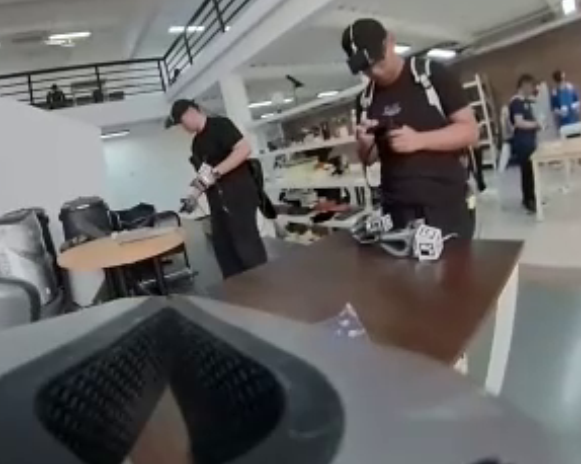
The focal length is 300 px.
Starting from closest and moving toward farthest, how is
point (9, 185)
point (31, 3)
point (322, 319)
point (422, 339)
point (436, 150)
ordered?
point (422, 339), point (322, 319), point (436, 150), point (9, 185), point (31, 3)

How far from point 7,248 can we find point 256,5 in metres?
3.555

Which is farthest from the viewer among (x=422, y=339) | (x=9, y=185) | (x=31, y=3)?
(x=31, y=3)

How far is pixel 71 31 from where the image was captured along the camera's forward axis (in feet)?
17.210

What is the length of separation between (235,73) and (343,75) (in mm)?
2990

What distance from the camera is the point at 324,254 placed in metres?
1.329

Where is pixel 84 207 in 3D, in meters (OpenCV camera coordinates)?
(-2.249, -0.176, 2.871)

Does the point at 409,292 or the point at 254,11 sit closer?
the point at 409,292

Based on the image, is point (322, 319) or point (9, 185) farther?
point (9, 185)

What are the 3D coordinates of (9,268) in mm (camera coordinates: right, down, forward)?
(-2341, 487, 1943)

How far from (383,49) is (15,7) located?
754.9 centimetres

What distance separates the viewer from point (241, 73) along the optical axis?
406.8cm

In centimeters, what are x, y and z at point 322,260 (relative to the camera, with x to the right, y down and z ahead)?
(12.5, 10.9, 126.6)

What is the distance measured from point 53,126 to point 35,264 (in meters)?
2.269

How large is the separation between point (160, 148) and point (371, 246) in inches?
235.77

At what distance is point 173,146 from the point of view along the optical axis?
629.9 centimetres

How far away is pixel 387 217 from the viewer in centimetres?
132.9

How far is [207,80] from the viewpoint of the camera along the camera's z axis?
421.4 centimetres

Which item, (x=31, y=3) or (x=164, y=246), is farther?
(x=31, y=3)

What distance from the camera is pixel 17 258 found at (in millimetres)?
1991

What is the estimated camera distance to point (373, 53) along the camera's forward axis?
1.088 metres

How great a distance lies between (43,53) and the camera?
5495 mm

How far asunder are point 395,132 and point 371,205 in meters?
2.417
